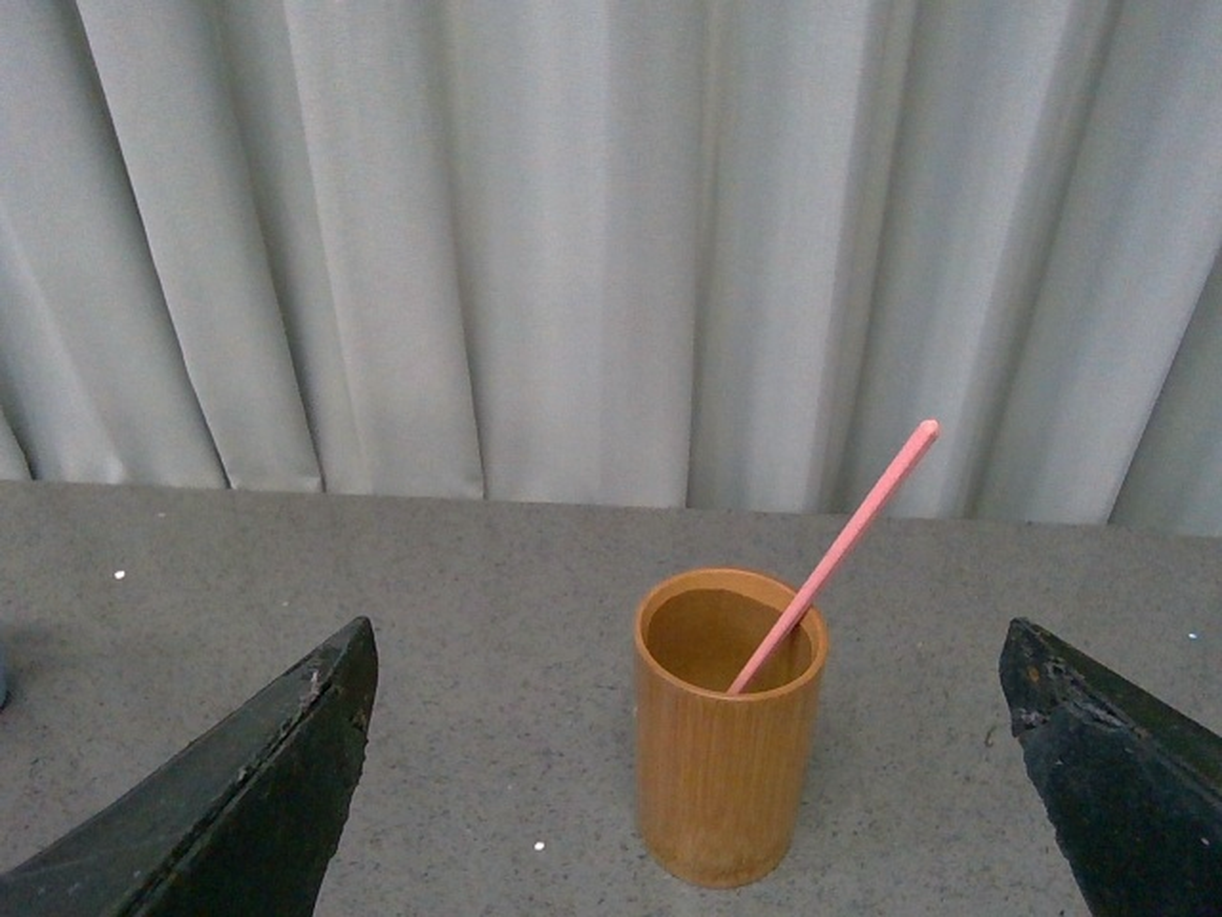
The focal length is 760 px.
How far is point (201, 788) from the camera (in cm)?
6.9
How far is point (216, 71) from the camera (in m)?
0.495
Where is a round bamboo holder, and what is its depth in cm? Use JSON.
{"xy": [728, 767], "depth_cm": 31.3}
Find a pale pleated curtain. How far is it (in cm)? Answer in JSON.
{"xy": [571, 230], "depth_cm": 53.3}
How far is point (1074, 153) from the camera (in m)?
0.529
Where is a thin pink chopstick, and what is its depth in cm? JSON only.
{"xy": [842, 545], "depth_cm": 31.1}
